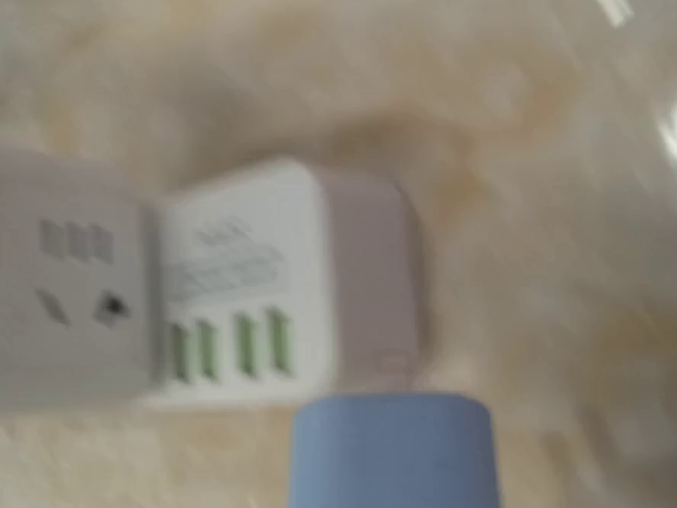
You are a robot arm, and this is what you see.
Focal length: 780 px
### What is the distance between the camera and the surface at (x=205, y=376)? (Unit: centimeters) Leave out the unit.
17.2

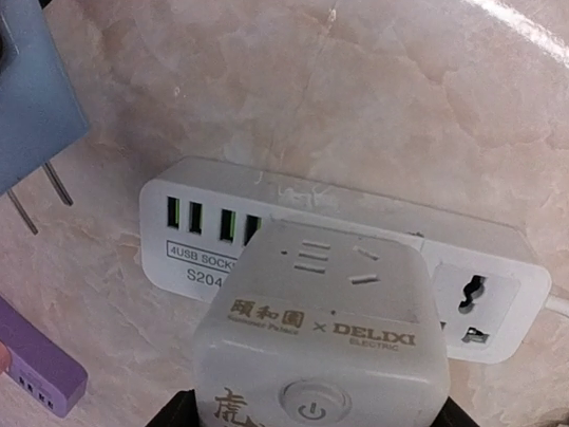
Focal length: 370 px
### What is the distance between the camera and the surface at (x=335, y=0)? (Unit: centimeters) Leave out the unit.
12.2

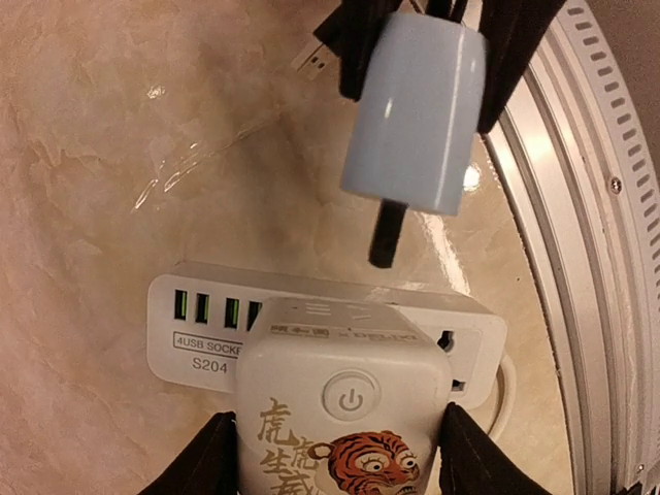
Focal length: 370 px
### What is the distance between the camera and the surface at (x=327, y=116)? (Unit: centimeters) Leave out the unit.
16.4

